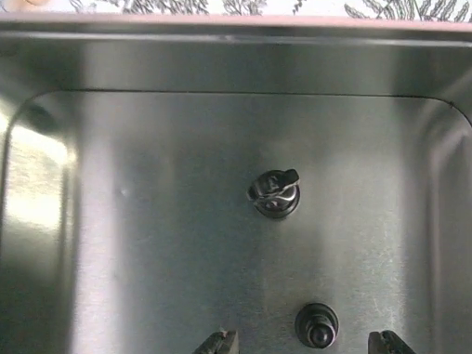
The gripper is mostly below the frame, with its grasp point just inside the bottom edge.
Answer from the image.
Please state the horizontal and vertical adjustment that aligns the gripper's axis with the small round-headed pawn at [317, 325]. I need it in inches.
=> 0.2 inches to the right / 1.0 inches down.
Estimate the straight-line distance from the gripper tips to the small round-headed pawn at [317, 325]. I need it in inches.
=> About 1.9 inches.
